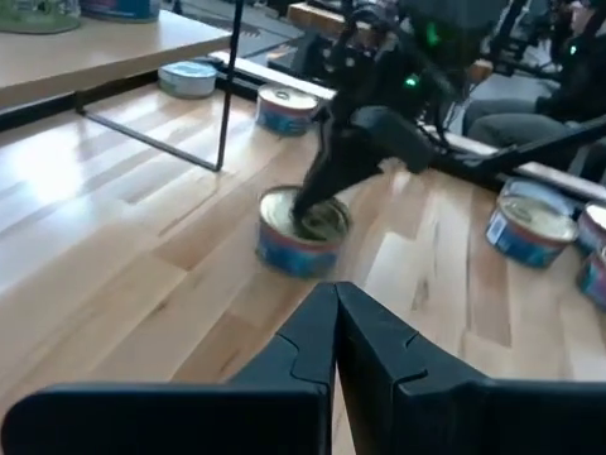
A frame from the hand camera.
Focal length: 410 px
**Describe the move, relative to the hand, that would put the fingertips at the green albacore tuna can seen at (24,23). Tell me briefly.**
That's 18.6 cm left, 9.2 cm up and 18.9 cm forward.

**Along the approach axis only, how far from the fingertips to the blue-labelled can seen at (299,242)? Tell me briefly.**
21.7 cm ahead.

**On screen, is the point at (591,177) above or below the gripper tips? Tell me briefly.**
The point at (591,177) appears above the gripper tips in the frame.

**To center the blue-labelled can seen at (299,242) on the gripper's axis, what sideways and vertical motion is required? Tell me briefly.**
You'd move 1.1 cm left and 6.8 cm down.

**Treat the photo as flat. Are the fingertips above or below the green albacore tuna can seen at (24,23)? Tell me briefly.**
In the photo, the fingertips are below the green albacore tuna can seen at (24,23).

